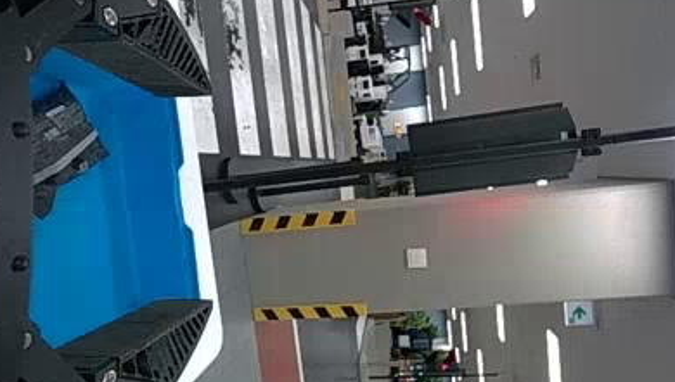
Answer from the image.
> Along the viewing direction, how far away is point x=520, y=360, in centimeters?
546 cm or so.
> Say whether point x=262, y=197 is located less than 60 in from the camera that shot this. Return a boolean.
False
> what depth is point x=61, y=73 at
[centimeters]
Looks like 40 cm.
